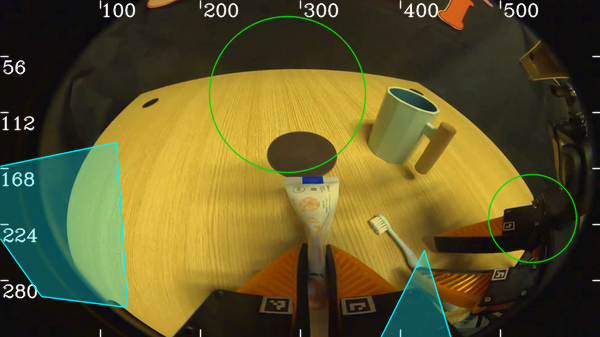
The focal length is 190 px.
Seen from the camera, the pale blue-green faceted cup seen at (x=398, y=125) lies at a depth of 202 mm.
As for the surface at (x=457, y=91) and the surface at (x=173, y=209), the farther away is the surface at (x=457, y=91).
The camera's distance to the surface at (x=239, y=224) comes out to 183 mm.
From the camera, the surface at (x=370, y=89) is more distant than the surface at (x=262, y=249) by 266 mm.
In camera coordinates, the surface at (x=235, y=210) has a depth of 193 mm.
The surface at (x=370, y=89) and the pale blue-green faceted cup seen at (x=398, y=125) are 302 mm apart.
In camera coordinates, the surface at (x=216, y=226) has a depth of 178 mm.
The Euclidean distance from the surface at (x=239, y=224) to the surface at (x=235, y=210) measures 18 mm.
